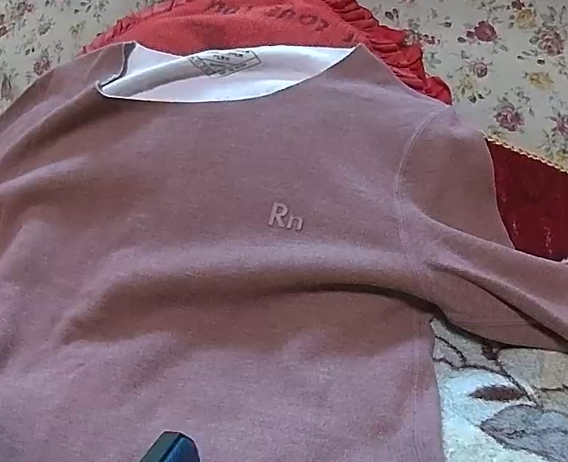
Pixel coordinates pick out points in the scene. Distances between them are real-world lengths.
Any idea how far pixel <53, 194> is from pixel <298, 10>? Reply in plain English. I'd say 23.7 cm.
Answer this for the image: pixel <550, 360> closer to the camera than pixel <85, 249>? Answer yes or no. yes
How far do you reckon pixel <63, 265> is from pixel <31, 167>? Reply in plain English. That's roughly 9.3 cm.
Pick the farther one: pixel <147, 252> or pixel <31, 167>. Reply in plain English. It would be pixel <31, 167>.
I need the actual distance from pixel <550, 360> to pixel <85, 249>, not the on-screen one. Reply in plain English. ~29.0 cm
